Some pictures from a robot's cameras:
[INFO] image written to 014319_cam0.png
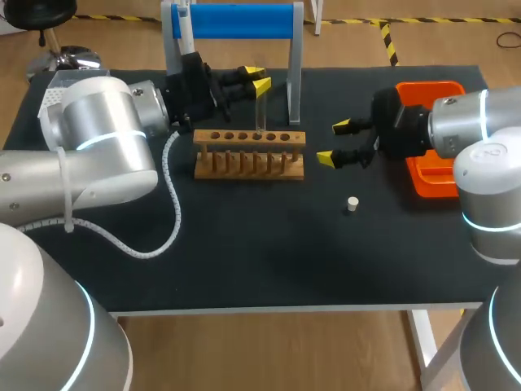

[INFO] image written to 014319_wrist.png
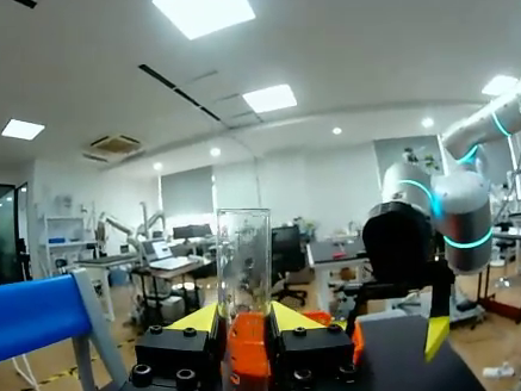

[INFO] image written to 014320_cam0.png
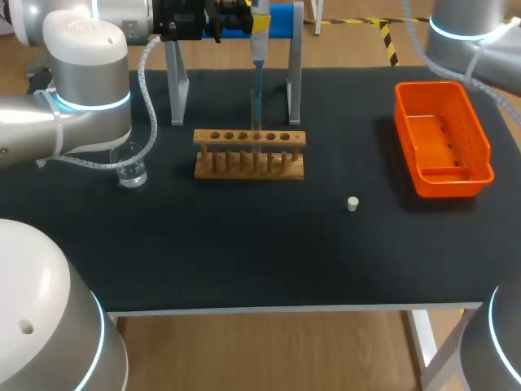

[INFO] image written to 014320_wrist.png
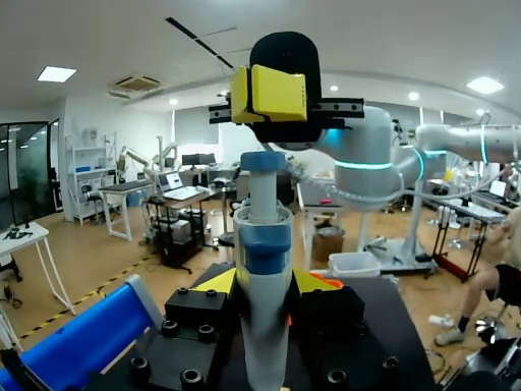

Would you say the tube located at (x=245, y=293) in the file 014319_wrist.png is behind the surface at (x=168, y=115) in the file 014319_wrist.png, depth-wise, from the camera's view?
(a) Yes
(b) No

b

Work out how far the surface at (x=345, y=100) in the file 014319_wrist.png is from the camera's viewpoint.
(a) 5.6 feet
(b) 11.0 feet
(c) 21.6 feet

b

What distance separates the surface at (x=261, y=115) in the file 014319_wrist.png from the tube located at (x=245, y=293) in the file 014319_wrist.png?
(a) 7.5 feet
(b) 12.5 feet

b

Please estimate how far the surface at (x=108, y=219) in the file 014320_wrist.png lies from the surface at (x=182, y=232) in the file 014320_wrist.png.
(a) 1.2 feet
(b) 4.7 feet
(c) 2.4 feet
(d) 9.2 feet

b

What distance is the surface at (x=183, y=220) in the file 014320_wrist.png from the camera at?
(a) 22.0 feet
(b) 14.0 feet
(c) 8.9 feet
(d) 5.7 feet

c

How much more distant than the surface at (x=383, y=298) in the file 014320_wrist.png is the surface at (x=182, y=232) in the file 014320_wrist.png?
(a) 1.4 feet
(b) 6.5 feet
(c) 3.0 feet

b

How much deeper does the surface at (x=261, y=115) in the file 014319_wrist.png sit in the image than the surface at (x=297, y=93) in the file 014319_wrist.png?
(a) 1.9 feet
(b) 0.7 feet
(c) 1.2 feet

a

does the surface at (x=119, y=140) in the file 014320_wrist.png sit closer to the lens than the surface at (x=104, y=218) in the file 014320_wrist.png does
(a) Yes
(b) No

b

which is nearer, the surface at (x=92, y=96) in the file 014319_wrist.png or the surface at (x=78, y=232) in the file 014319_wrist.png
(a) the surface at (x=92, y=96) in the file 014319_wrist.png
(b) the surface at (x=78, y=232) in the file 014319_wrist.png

a

